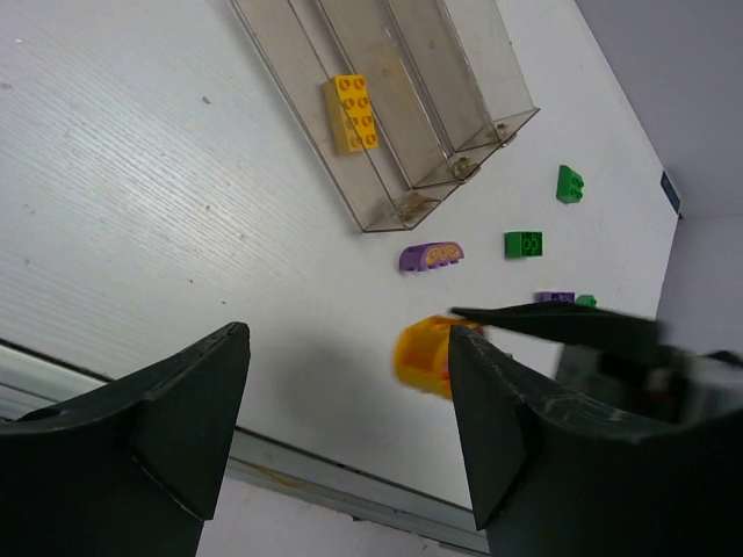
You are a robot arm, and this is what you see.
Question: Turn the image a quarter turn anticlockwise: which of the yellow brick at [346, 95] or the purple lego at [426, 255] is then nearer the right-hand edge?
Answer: The purple lego

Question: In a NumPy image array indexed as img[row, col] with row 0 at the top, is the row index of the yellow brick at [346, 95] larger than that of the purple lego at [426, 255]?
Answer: No

